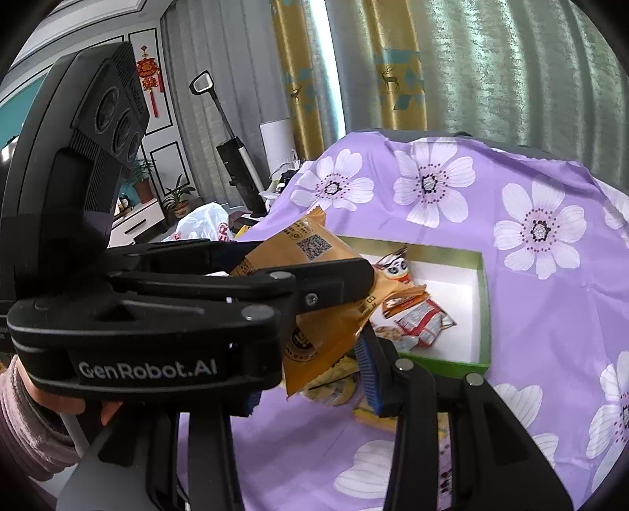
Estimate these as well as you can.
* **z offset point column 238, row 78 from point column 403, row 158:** 67.6 cm.
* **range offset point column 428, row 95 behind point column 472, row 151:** 31.1 cm.
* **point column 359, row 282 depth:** 9.7 cm.
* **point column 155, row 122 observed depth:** 165.4 cm.
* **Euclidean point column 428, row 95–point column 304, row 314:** 105.1 cm.
